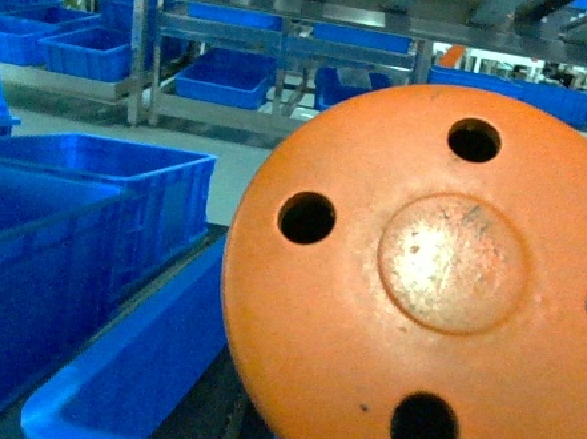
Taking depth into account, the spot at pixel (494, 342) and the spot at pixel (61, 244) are 53 cm apart.
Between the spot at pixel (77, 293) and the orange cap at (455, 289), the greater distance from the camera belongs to the spot at pixel (77, 293).
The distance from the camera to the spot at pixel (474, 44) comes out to 89 cm.
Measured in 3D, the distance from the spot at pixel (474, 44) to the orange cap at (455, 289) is 92 cm.
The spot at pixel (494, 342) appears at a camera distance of 7 cm.
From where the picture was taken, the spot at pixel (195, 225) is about 104 cm away.
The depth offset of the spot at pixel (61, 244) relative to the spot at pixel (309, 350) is 47 cm.
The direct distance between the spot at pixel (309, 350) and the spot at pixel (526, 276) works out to 3 cm.
